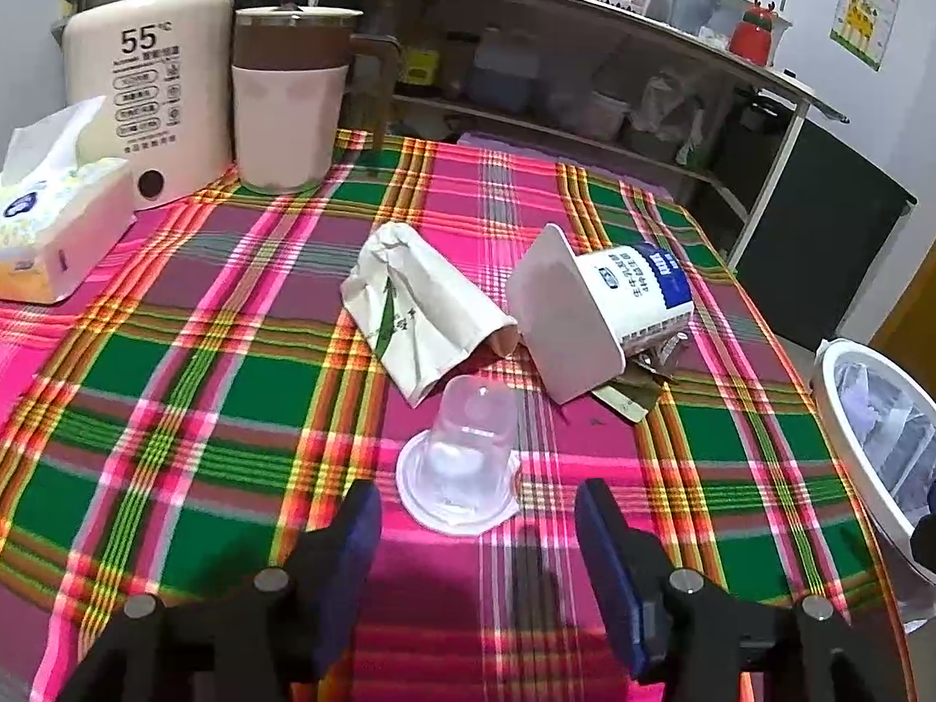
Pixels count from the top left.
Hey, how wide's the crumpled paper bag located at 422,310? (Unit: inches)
About 2.1 in across.
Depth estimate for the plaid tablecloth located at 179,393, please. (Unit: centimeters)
About 16.6 cm from the camera.
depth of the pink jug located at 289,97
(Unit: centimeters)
It's 24.9 cm away.
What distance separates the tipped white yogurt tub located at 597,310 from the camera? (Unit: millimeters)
The tipped white yogurt tub located at 597,310 sits about 161 mm away.
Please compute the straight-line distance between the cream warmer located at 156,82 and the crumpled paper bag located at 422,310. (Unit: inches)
The distance is about 9.7 in.
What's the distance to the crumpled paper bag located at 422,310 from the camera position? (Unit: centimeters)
That's 19.5 cm.
